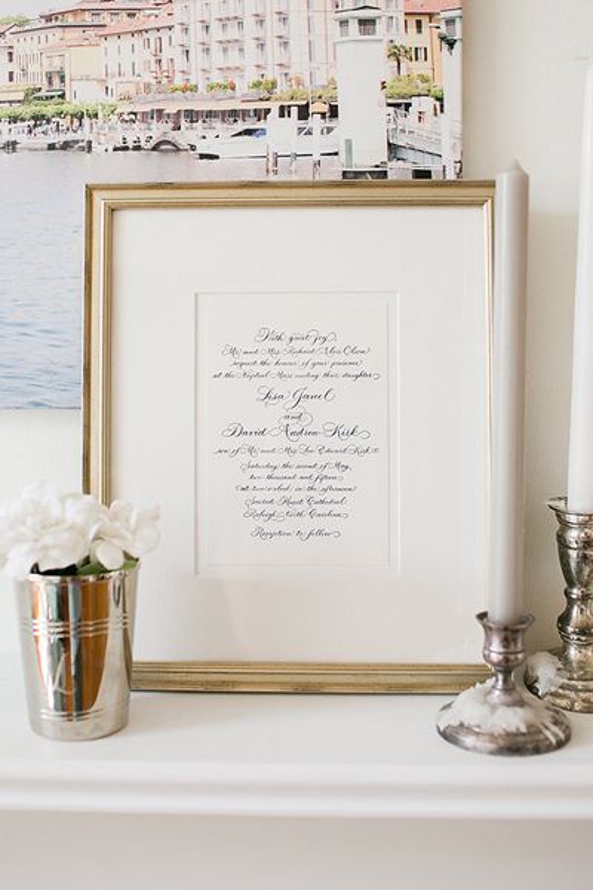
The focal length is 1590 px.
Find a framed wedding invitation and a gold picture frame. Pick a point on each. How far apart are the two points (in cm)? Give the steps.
Framed wedding invitation: at (298, 427), depth ≈ 105.0 cm
Gold picture frame: at (114, 390), depth ≈ 105.5 cm
Gap across the image ≈ 12.5 cm
Depth gap = 105.5 - 105.0 = 0.5 cm
Straight-line distance = √(gap across the image² + depth gap²) = √(12.5² + 0.5²) = 12.5 cm
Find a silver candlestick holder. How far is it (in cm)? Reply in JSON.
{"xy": [503, 703], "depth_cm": 95.2}
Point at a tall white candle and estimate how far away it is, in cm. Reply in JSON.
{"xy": [510, 395], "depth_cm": 93.2}
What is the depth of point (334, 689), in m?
1.03
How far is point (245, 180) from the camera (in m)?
1.08
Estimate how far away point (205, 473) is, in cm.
105.2
